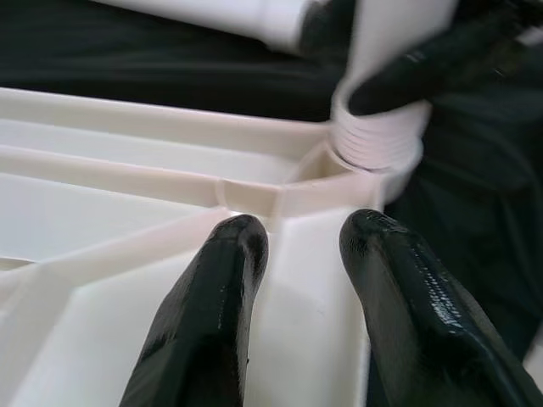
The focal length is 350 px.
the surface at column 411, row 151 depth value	19 cm.
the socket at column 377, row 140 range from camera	17 cm.
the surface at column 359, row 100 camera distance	14 cm.
